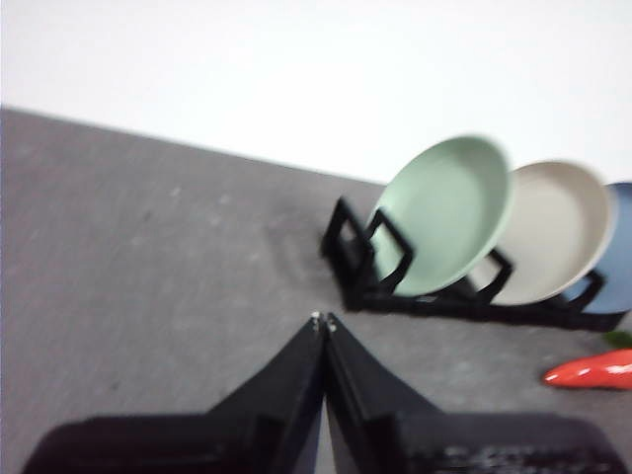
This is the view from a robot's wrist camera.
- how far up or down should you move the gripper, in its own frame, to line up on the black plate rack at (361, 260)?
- Down by 0.110 m
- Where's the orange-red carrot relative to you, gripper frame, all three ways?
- Right by 0.279 m, down by 0.221 m and forward by 0.272 m
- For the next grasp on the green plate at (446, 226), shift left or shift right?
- Right
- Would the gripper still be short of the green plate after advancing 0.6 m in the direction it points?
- Nope
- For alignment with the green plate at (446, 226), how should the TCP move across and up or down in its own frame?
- Right by 0.142 m and down by 0.097 m
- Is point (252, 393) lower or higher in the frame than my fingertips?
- Lower
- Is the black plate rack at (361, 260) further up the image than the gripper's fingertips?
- Yep
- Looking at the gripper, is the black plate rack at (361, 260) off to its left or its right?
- Right
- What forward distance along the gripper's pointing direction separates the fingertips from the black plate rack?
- About 0.306 m
